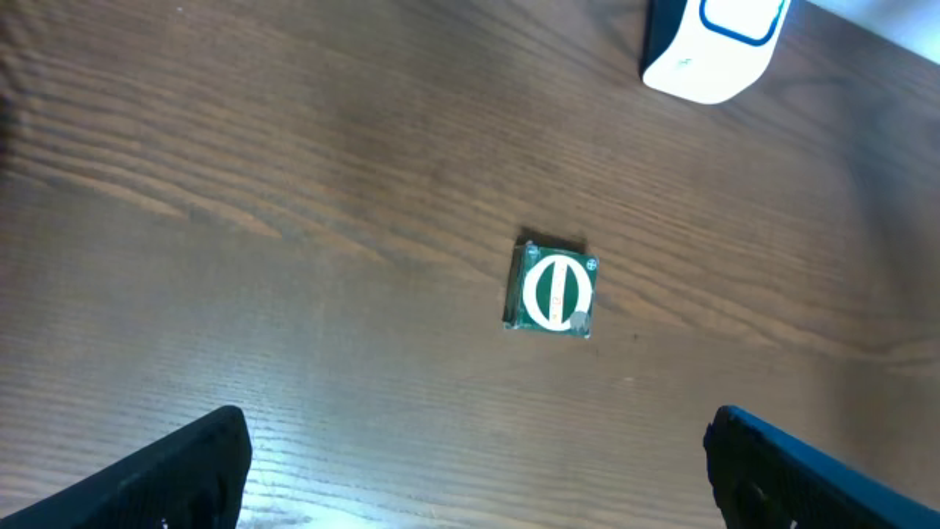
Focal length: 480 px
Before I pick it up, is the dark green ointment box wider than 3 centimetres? yes
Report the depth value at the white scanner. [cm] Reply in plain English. 36.1 centimetres.
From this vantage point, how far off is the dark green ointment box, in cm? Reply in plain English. Roughly 35.9 centimetres.
